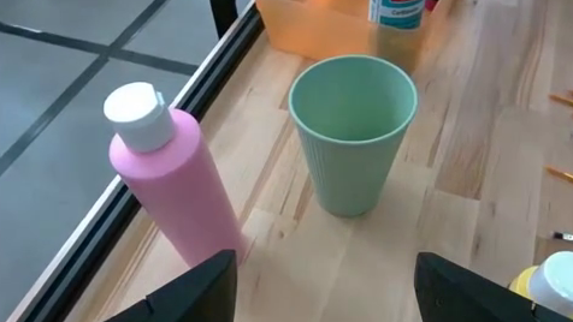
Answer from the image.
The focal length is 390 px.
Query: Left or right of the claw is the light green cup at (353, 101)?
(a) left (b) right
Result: (b) right
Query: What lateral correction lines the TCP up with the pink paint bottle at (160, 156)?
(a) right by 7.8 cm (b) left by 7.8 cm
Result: (b) left by 7.8 cm
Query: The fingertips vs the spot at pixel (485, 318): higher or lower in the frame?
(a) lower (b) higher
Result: (b) higher
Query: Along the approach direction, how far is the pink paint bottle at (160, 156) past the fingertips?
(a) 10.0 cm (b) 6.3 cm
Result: (a) 10.0 cm
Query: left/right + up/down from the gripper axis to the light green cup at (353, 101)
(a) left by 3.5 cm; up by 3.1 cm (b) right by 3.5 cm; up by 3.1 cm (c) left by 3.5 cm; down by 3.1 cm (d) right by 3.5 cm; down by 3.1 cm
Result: (b) right by 3.5 cm; up by 3.1 cm
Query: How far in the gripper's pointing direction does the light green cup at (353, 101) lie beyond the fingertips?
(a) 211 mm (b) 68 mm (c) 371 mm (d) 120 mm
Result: (a) 211 mm
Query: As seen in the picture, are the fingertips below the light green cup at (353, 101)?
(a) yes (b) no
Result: (a) yes
